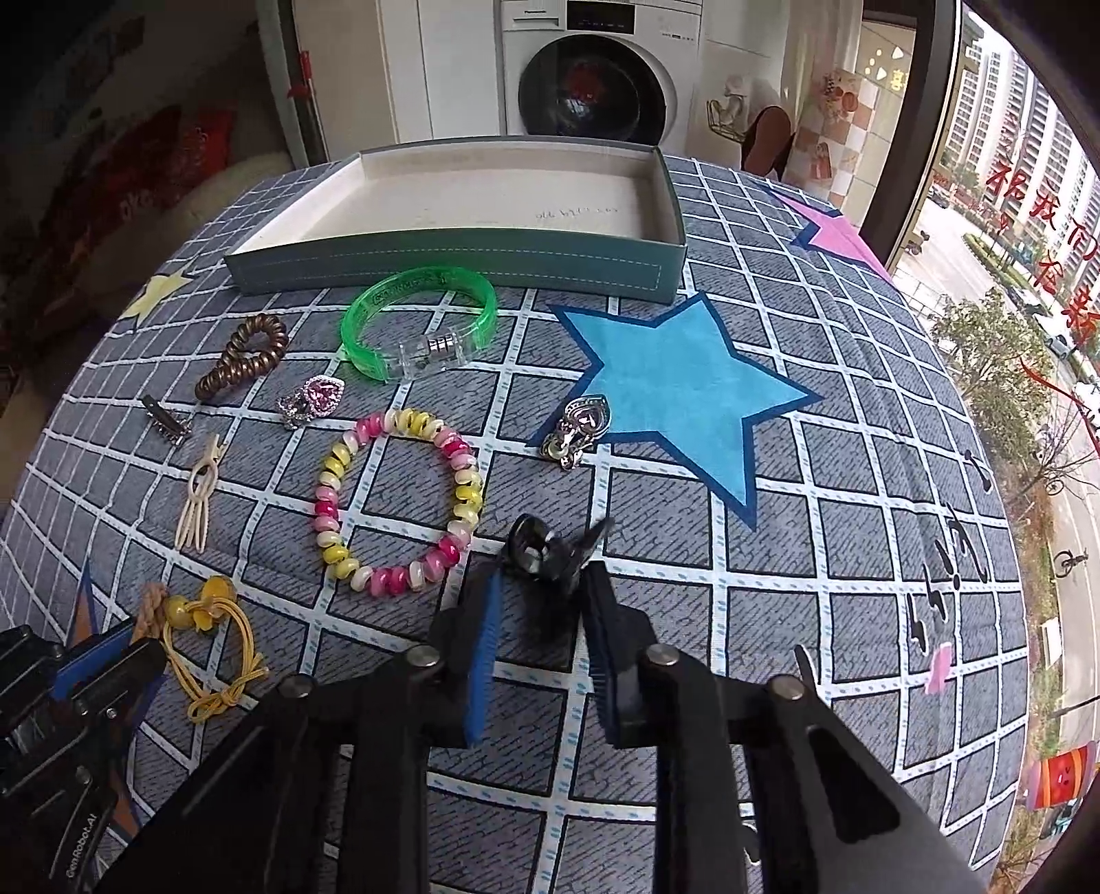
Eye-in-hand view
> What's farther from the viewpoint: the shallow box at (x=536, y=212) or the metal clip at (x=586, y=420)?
That would be the shallow box.
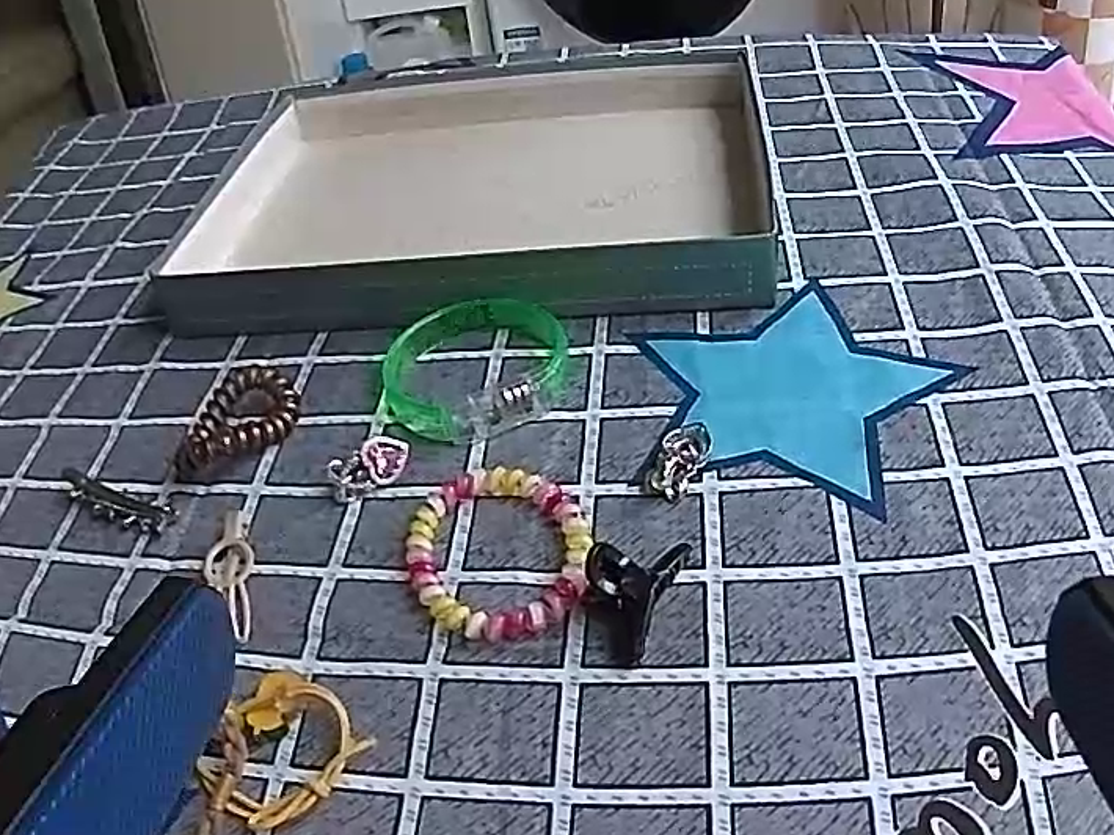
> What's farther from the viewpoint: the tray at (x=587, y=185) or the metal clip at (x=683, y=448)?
That would be the tray.
